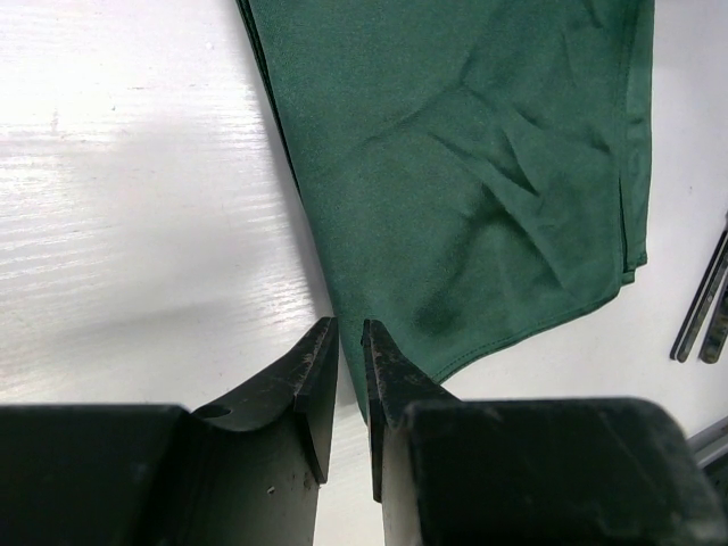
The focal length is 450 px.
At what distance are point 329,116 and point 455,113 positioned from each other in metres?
0.068

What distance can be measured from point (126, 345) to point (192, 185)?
69mm

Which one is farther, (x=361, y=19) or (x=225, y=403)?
(x=361, y=19)

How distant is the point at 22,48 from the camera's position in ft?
0.472

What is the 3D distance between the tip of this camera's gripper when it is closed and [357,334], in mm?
75

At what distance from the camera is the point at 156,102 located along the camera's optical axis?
164 millimetres

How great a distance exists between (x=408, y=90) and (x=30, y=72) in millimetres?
146

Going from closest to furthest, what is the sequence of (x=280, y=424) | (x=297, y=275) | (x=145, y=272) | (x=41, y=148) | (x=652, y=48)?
(x=280, y=424)
(x=41, y=148)
(x=145, y=272)
(x=297, y=275)
(x=652, y=48)

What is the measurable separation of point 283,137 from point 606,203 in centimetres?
21.6

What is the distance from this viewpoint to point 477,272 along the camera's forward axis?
0.248 metres

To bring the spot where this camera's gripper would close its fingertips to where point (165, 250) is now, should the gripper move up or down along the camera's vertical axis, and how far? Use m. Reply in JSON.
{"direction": "up", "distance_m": 0.028}

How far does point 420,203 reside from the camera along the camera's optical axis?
0.731 feet

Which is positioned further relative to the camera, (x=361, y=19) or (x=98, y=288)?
(x=361, y=19)

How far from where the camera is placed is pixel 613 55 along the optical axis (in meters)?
0.263

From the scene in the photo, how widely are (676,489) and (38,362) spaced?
19.8 centimetres

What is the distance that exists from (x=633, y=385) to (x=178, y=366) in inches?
13.36

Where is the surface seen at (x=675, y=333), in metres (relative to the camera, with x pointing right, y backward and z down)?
(0.255, -0.364, 0.045)

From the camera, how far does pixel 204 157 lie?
0.175m

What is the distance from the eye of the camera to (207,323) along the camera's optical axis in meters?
0.190

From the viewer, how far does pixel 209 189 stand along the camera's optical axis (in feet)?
0.586

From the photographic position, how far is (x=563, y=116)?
255 mm

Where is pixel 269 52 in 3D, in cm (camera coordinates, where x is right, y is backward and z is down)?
(-3.9, -17.5, -9.0)

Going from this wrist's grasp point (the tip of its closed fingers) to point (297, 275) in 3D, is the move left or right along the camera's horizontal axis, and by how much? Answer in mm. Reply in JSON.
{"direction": "left", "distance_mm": 26}

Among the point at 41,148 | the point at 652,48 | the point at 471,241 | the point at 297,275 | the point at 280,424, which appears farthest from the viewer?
the point at 652,48

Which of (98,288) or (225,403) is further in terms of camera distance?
(98,288)

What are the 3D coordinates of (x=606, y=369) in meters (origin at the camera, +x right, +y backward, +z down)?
(0.180, -0.332, 0.067)

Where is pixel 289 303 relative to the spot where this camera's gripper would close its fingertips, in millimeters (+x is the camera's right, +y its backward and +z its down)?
(-30, -55, -5)
